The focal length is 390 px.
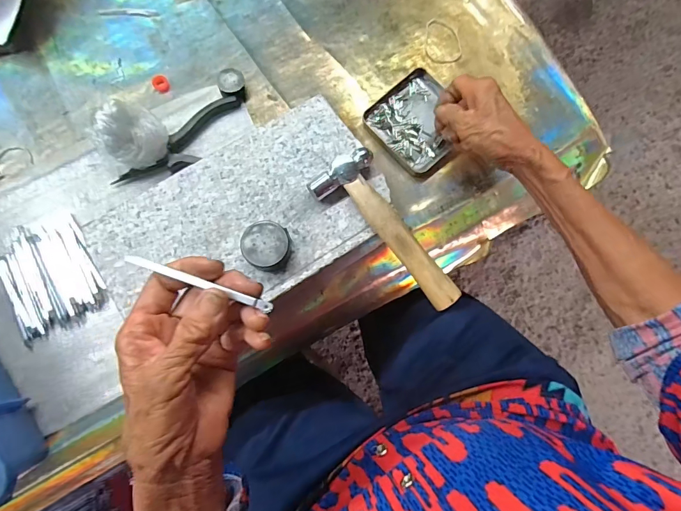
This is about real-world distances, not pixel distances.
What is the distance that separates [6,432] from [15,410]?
0.135ft

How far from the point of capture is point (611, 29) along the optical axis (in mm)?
1188

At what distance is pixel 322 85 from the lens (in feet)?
1.479

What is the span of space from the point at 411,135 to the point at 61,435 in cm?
46.6

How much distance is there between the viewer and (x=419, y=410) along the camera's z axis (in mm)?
394

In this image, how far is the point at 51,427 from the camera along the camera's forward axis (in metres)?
0.365

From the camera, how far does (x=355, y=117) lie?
17.22 inches

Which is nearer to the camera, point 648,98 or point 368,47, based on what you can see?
point 368,47

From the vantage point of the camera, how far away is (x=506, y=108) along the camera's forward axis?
0.354 meters

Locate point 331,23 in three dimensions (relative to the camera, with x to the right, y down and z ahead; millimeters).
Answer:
(-10, -281, 471)

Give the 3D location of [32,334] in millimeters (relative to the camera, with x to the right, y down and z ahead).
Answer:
(-298, 76, 376)

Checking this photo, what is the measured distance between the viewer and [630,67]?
113.2 cm

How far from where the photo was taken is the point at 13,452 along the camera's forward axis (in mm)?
306

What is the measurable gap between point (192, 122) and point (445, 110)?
273mm

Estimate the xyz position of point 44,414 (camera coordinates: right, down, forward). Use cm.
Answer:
(-27.8, 14.9, 36.5)

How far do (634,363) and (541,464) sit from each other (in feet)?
0.438

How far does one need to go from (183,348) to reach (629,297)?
326 millimetres

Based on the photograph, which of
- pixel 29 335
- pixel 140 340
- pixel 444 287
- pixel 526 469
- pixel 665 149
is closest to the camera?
pixel 140 340

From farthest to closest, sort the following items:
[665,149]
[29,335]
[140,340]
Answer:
1. [665,149]
2. [29,335]
3. [140,340]

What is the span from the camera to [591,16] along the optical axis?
1.202m

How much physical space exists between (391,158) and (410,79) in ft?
0.327

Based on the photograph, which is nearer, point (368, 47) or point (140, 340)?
point (140, 340)

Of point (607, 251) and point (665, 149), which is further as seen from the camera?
point (665, 149)
